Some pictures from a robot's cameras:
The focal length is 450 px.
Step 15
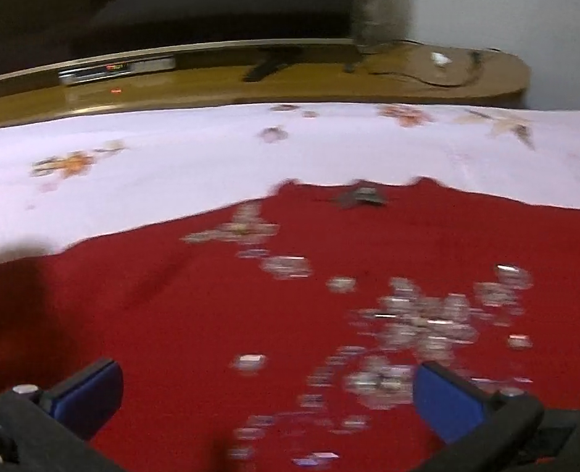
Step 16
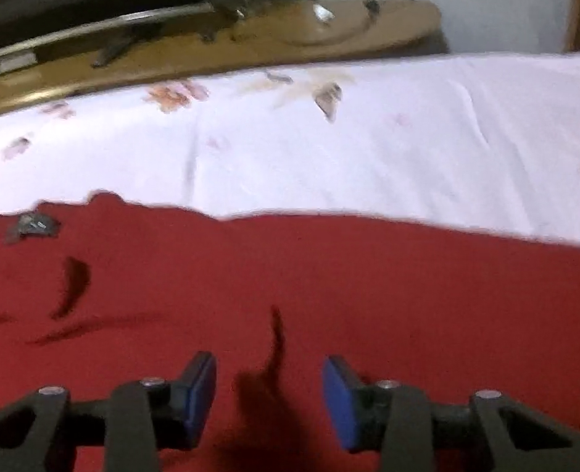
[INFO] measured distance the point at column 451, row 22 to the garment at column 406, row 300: 1107 mm
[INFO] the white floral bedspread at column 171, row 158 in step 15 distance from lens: 459 mm
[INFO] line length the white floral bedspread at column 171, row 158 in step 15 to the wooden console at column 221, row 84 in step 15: 497 mm
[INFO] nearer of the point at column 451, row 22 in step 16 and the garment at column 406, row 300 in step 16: the garment at column 406, row 300 in step 16
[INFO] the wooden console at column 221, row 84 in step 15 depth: 899 mm
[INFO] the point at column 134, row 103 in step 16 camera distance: 431 mm
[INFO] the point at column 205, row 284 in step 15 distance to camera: 303 mm
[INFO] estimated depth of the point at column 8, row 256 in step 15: 332 mm
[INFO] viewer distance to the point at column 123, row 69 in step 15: 957 mm
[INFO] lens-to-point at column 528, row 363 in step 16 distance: 196 mm
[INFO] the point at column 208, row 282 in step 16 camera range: 228 mm
